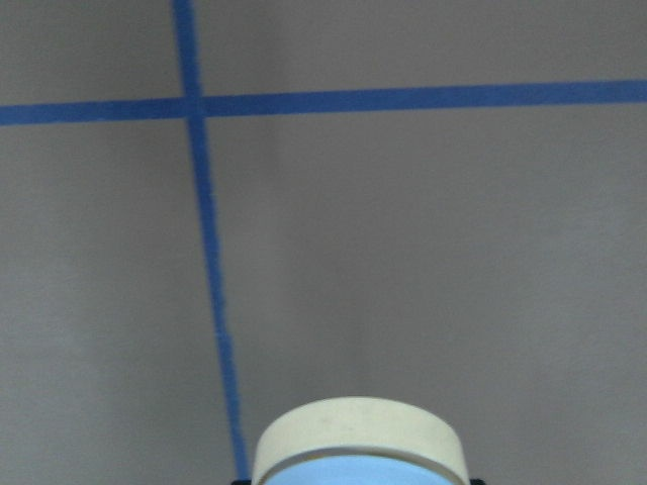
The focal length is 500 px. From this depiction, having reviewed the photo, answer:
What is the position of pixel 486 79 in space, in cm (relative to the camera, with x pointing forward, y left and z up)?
(23.2, -5.6, 7.6)

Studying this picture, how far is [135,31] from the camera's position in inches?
9.31

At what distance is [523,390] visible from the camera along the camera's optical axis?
0.989ft

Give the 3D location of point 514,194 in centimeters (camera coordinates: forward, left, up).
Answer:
(25.3, -7.5, 2.4)

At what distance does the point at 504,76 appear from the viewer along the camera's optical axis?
0.231 meters

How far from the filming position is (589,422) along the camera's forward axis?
0.307 m

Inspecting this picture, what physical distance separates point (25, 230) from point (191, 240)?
0.101 meters

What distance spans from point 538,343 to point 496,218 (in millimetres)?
83

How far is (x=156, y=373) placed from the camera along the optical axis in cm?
32.4

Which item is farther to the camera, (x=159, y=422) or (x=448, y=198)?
(x=159, y=422)

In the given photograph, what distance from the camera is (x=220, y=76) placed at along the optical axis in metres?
0.239

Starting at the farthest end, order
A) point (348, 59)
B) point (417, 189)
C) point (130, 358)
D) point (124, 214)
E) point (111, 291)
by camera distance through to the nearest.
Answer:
point (130, 358)
point (111, 291)
point (124, 214)
point (417, 189)
point (348, 59)

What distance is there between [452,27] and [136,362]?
0.906 ft

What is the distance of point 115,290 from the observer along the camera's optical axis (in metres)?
0.298

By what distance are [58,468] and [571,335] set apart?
0.355 m

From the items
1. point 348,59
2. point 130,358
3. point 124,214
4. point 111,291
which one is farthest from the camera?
point 130,358

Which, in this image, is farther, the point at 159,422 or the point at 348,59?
the point at 159,422

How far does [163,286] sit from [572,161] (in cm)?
23.8

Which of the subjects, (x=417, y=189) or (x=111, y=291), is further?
(x=111, y=291)

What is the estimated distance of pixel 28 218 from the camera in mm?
282

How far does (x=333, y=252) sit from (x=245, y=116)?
8.4 cm

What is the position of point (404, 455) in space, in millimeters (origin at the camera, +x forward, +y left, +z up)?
(129, -10, -56)

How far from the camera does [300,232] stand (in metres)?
0.269
